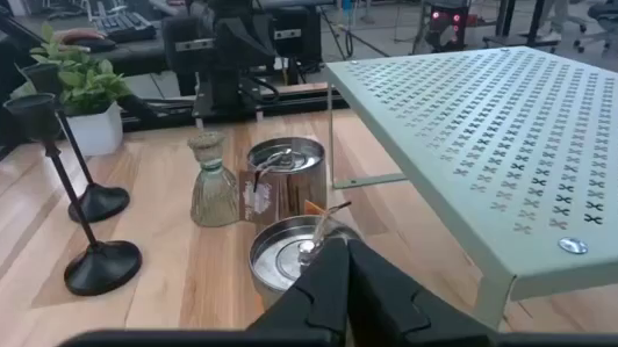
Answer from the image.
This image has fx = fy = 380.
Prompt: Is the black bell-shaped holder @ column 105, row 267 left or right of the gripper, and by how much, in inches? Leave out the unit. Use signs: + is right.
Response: -7.9

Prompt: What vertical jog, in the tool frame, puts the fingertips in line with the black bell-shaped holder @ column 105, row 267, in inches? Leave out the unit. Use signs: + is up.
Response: -5.2

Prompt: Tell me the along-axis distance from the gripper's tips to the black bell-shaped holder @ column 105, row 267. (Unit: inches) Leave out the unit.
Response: 8.0

